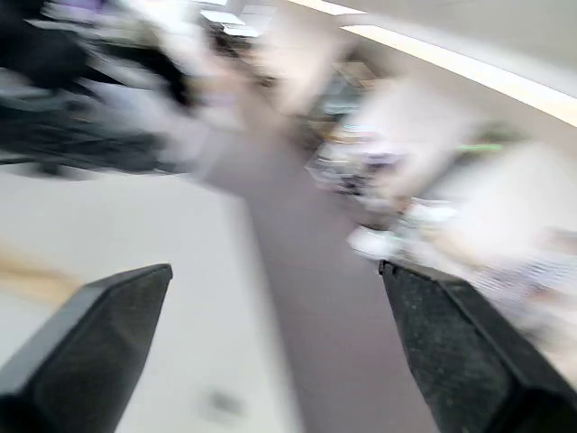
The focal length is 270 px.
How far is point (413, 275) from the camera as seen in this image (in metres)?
0.081

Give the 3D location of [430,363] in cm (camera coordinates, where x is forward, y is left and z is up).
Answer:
(7.0, -3.8, -3.1)

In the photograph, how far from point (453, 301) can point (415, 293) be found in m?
0.016

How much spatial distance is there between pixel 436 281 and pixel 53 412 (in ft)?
0.282

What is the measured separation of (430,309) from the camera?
2.80 inches

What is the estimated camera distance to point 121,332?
0.070m

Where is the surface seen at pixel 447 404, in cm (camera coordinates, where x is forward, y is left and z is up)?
(6.4, -3.8, -3.8)

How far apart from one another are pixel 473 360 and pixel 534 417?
13 millimetres

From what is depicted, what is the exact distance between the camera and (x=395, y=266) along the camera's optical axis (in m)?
0.093

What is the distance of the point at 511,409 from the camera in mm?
49

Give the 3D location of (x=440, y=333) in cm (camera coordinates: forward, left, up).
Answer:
(6.7, -3.8, -2.3)

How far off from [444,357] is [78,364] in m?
0.080

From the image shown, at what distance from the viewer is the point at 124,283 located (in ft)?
0.239

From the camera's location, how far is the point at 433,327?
70mm

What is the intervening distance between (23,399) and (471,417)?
0.084 metres

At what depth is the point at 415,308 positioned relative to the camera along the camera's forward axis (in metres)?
0.079

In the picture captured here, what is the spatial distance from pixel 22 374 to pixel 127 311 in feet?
0.091

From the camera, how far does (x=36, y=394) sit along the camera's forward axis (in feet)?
0.148
